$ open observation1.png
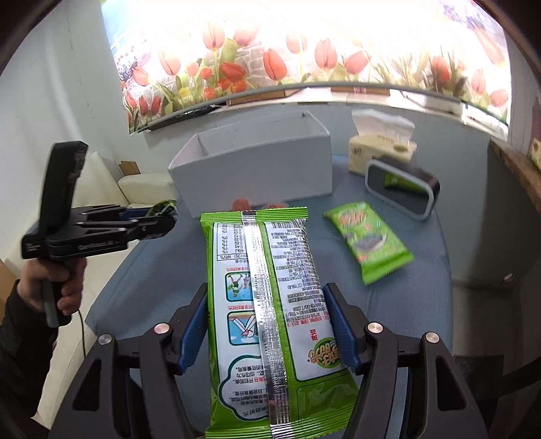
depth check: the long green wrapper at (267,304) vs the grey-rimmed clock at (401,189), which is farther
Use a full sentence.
Of the long green wrapper at (267,304) and the grey-rimmed clock at (401,189), the one farther from the camera is the grey-rimmed clock.
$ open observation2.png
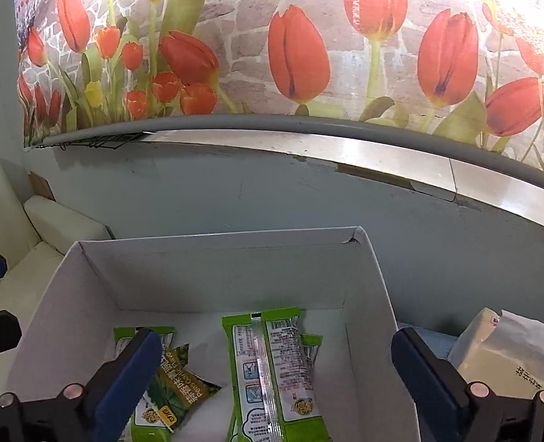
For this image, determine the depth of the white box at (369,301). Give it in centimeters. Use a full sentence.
The white box at (369,301) has a depth from the camera of 20.4 cm.
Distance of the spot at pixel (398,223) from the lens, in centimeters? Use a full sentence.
The spot at pixel (398,223) sits 31.2 cm from the camera.
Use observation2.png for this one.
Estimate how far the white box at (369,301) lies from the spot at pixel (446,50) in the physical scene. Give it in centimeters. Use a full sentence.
The 3D distance between the spot at pixel (446,50) and the white box at (369,301) comes to 23.4 cm.
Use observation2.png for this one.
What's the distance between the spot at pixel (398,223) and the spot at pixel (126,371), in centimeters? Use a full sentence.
Going straight from the spot at pixel (398,223) to the spot at pixel (126,371) covers 31.4 cm.
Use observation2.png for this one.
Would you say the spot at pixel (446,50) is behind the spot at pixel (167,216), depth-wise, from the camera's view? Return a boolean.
False
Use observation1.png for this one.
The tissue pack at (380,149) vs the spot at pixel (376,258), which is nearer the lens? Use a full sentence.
Between the tissue pack at (380,149) and the spot at pixel (376,258), the one more in the foreground is the spot at pixel (376,258).
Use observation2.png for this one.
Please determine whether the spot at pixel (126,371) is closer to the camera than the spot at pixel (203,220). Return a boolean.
True
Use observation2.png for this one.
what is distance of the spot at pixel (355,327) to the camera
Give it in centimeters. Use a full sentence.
In camera coordinates, the spot at pixel (355,327) has a depth of 24.1 cm.
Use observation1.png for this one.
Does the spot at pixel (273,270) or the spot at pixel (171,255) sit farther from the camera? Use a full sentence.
When the spot at pixel (273,270) and the spot at pixel (171,255) are compared by camera distance, the farther is the spot at pixel (171,255).
